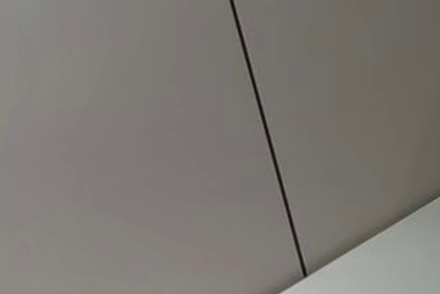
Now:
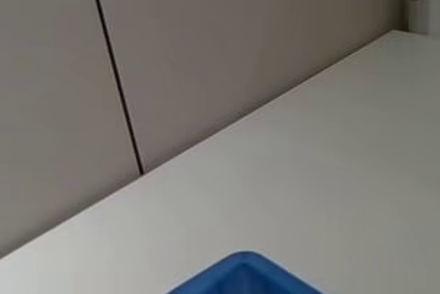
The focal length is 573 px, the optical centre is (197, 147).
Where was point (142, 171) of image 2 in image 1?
[305, 273]
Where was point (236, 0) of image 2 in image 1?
[387, 114]
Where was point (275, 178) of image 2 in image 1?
[435, 281]
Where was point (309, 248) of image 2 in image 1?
out of view
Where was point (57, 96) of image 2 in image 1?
[231, 206]
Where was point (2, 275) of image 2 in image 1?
out of view
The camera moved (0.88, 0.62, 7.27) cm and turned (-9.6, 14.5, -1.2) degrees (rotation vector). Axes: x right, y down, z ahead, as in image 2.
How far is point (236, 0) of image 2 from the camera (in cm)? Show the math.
Same point in image 1: (387, 114)
Lens distortion: small
With the camera's turn undone = (387, 114) rotated by (9.6, -14.5, 1.2) degrees = (239, 22)
Disparity in y = 22 - 0 = 22 px
Pixels from centre = 22 - 147 = -125 px
Depth = (focal length * move down - pixels from centre * move ahead) / disparity = (573 * 0.62 - (-125) * 7.27) / 22 = (355.26 - (-908.75)) / 22 = 1264.01 / 22 = 57.5 cm
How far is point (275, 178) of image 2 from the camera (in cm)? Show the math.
Same point in image 1: (435, 281)
Lens distortion: small
With the camera's turn undone = (435, 281) rotated by (9.6, -14.5, 1.2) degrees = (273, 180)
Disparity in x = 273 - 275 = -2 px, too small to triangulate
Depth: about 50.1 cm
